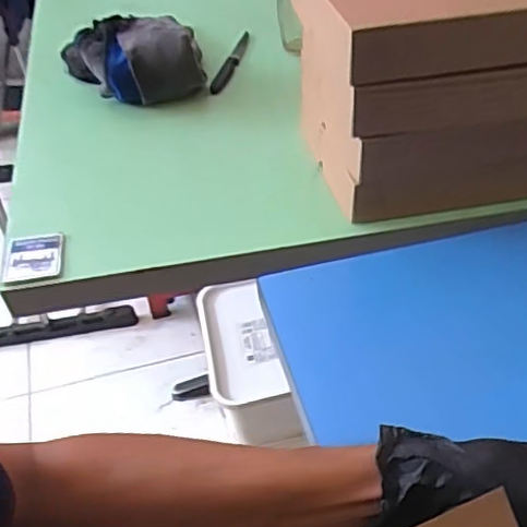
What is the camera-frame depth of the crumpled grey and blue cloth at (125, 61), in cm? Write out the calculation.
Opposite edges: (63, 60), (203, 62)
Physical span parallel to the image plane: about 20.7 cm
Span in the image = sqrt((203 - 63)^2 + (62 - 60)^2) = 140 px
Focal length: about 630 px
Depth = focal length * physical span / span in the image = 630 * 20.7 / 140 = 93.2 cm
